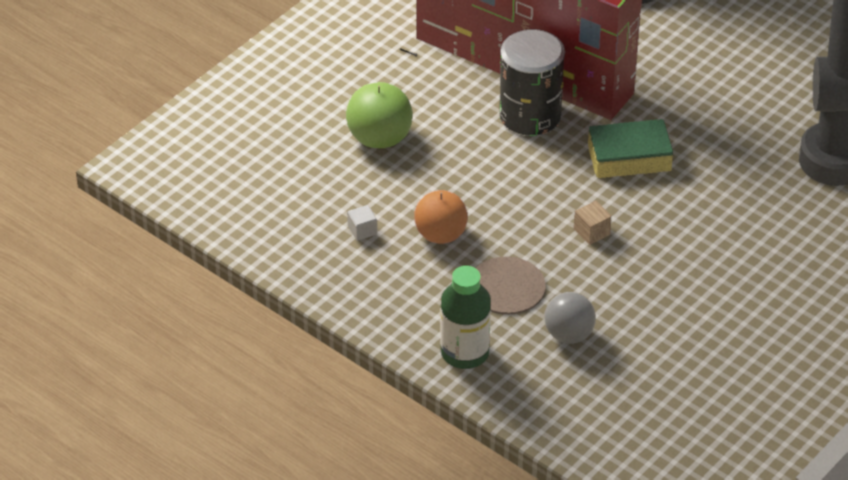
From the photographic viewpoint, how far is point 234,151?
318.7cm

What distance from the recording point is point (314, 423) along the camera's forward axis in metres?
3.86

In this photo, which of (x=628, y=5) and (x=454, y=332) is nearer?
(x=454, y=332)

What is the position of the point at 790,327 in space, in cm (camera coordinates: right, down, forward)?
(40.6, 9.7, 299.2)

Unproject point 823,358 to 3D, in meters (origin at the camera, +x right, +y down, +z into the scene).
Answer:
(0.438, 0.130, 2.960)

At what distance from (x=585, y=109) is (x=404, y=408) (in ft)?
2.60

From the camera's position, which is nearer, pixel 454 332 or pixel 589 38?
pixel 454 332

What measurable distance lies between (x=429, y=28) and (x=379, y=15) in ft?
0.29

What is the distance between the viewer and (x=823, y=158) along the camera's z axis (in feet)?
10.27

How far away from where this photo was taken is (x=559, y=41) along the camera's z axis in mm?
3161

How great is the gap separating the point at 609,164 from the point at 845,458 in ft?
2.17

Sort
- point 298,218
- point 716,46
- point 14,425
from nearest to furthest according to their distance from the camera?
1. point 298,218
2. point 716,46
3. point 14,425

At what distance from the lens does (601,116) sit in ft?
10.59

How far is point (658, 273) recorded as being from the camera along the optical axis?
304.9 centimetres

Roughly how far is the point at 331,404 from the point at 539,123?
0.84 m

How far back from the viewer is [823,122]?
3.11 metres

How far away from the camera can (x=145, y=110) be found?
4.32m
